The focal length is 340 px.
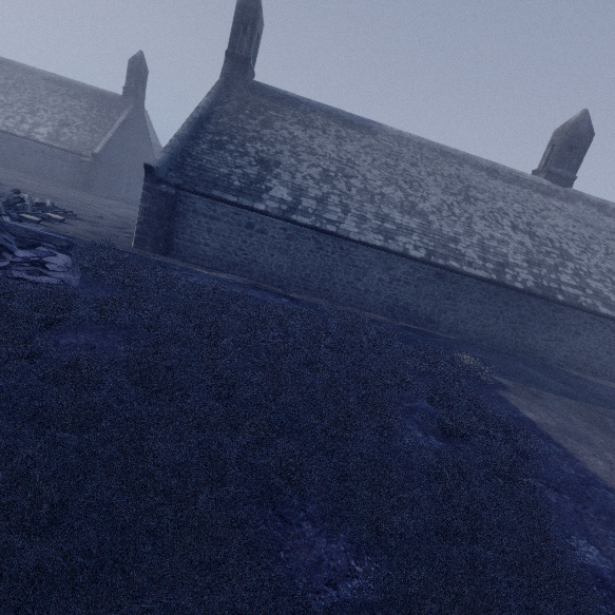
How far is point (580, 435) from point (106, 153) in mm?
35172

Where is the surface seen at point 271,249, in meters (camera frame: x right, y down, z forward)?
(-1.52, -2.43, 14.16)

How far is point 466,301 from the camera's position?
49.4 ft

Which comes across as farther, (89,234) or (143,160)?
(143,160)

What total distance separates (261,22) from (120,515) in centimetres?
2213

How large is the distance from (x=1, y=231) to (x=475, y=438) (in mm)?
12192

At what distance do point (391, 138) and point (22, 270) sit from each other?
17.8 metres

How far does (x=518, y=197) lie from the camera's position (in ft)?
61.6

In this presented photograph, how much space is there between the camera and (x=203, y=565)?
243 centimetres

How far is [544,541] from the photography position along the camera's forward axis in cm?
398

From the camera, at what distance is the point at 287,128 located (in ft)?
54.9

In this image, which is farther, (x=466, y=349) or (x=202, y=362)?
(x=466, y=349)

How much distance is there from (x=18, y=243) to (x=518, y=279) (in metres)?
18.1

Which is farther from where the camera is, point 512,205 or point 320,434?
point 512,205

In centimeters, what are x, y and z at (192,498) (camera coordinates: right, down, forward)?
(-103, 170, 294)

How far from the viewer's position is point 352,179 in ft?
52.2

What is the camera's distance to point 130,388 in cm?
400

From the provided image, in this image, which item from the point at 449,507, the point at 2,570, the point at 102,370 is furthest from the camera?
the point at 102,370

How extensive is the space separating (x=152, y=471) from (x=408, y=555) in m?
2.67

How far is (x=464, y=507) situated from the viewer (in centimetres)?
408

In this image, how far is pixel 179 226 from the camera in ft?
45.2

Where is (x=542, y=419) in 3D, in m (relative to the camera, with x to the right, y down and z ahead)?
(5.96, 2.84, 8.69)

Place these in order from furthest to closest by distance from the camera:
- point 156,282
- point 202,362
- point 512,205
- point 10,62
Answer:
point 10,62 → point 512,205 → point 156,282 → point 202,362
